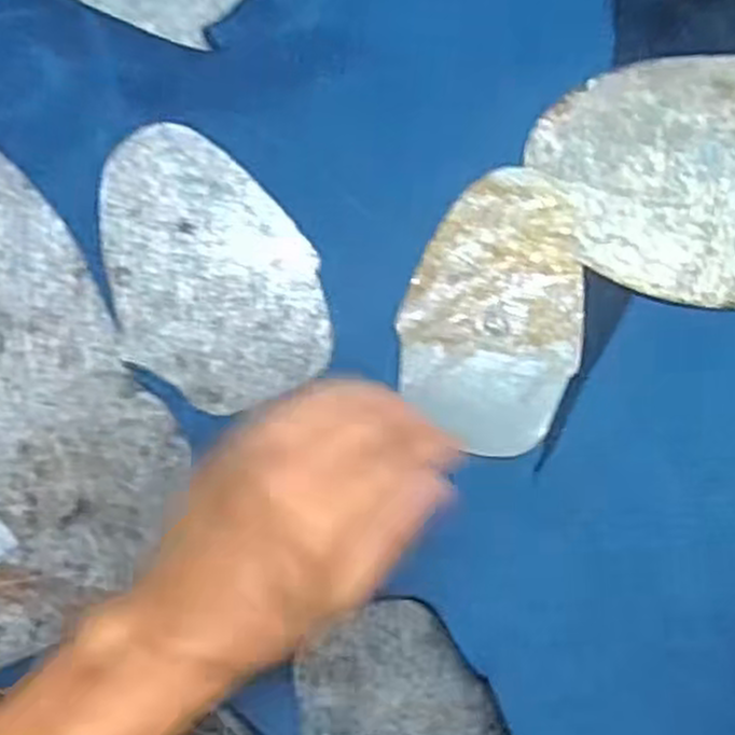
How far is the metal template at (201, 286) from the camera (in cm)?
44.4
